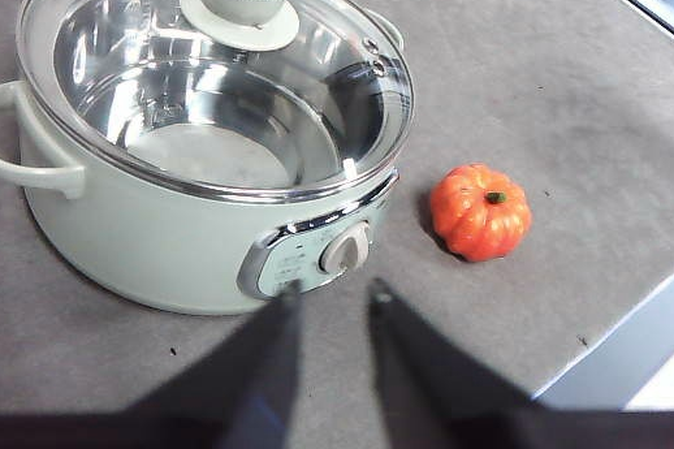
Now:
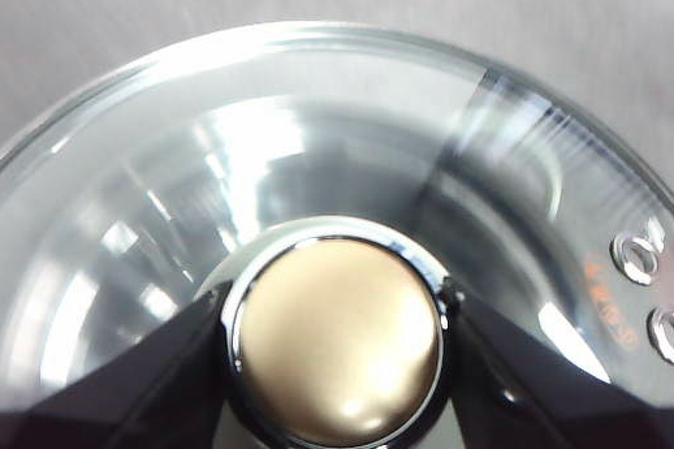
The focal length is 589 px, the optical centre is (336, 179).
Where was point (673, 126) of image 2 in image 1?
[501, 121]
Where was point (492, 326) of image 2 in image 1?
on the gripper
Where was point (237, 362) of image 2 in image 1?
moved
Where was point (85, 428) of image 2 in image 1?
on the gripper
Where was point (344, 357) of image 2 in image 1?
out of view
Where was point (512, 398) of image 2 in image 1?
on the gripper
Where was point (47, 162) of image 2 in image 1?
out of view
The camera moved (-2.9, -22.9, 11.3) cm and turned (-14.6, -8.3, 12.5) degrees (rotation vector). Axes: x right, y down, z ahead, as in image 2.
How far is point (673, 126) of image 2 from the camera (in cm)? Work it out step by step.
In image 1: (501, 121)
Lens distortion: small
With the camera's turn undone = (501, 121) rotated by (14.6, 8.3, -12.5) degrees = (576, -95)
Disparity in y = -95 - 126 = -221 px
Pixels from centre = -95 - 179 = -274 px
Depth = (focal length · move down - pixels from centre · move ahead) / disparity = (589 · (-22.9) - (-274) · 11.3) / (-221) = (-13488.1 - (-3096.2)) / (-221) = -10391.9 / (-221) = 47.0 cm
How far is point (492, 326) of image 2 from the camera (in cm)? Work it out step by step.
In image 1: it moves with the camera, so can't triangulate
Estimated depth ≈ 10.5 cm
